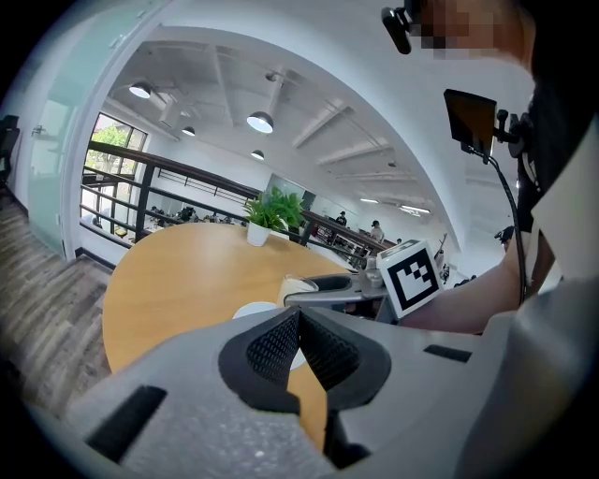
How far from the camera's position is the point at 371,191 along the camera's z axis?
6.217m

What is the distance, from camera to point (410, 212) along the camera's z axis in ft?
16.677

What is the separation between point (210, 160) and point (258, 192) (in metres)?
6.203

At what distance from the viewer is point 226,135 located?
192.33 inches

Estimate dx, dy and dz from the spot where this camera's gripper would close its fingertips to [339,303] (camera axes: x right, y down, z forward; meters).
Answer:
(0.041, 0.028, 0.051)

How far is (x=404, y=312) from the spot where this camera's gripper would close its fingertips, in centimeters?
11.2

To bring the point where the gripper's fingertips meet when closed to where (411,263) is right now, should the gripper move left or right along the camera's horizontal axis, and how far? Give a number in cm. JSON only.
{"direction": "right", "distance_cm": 11.0}

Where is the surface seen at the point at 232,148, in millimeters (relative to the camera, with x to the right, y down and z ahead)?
(-2881, -3868, 5181)

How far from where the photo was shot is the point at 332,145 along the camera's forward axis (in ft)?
15.503

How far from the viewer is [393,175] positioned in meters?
4.251

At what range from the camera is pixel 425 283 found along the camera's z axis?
0.391ft

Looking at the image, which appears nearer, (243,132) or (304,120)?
(304,120)

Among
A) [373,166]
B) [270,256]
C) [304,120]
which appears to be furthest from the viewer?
[373,166]

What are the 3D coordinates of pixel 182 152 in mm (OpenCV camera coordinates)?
(-5034, -3648, 4487)

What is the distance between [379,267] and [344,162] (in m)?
6.273

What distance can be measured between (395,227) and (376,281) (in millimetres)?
7026

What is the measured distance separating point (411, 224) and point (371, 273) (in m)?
7.056

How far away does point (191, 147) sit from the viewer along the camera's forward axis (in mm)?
4586

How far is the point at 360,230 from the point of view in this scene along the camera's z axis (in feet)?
22.222

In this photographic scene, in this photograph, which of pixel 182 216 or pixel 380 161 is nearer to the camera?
pixel 380 161

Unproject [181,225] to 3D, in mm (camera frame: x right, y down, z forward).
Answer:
(-476, -48, 472)

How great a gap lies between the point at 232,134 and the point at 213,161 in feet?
4.667

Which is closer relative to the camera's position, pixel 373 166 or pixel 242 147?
pixel 373 166

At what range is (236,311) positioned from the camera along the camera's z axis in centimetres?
25.6

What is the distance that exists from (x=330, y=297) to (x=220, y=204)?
6770 mm

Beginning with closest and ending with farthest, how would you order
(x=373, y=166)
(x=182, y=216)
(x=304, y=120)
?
(x=304, y=120) < (x=373, y=166) < (x=182, y=216)

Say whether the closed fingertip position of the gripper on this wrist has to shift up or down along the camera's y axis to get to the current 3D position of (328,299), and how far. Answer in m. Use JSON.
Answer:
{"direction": "down", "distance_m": 0.024}
